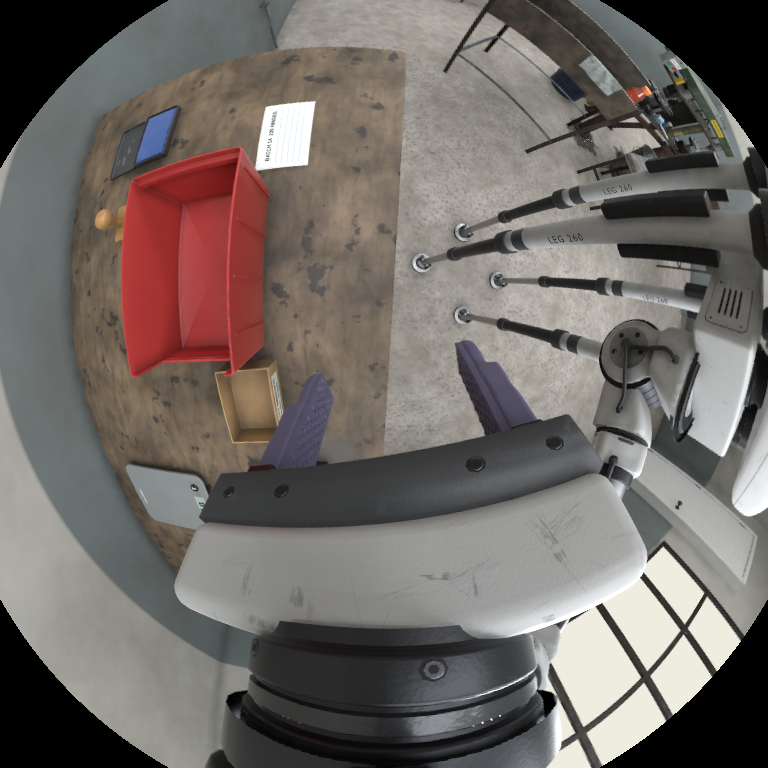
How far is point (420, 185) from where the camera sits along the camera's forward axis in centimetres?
103.5

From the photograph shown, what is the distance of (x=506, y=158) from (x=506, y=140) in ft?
0.472

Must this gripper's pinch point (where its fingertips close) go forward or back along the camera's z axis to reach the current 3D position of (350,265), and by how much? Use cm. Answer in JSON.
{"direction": "forward", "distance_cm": 17.6}

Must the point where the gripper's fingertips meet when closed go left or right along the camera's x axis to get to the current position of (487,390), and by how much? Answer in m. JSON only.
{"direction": "right", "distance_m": 0.037}

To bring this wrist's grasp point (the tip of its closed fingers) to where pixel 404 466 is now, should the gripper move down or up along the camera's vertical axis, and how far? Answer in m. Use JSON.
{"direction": "down", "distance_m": 0.027}

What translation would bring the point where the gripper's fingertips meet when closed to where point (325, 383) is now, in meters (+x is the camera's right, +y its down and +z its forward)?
(-0.038, 0.007, 0.001)

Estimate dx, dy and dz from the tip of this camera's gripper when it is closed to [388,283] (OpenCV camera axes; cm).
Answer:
(0.2, -13.0, 19.2)

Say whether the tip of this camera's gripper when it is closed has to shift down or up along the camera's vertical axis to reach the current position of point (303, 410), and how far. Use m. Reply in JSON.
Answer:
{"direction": "down", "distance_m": 0.019}

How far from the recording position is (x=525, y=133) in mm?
934

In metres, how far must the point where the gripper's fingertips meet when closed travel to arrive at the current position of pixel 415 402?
1.290

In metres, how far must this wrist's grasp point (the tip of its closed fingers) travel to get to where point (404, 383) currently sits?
1.231

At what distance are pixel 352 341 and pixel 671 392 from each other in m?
0.411

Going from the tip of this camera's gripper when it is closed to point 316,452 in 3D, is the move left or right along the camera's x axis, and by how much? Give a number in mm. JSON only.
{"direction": "left", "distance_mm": 36}

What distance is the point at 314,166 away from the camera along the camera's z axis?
0.269 meters

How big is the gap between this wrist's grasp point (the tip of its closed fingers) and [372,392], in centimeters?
24.5

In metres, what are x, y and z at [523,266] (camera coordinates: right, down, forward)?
(0.781, -0.658, 1.244)

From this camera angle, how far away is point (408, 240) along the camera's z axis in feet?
3.709

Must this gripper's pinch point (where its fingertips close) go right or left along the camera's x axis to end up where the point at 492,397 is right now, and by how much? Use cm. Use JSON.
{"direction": "right", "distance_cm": 3.7}

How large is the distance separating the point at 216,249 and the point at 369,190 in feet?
0.742

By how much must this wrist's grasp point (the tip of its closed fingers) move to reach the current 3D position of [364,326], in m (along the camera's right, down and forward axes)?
(-0.031, -0.073, 0.208)
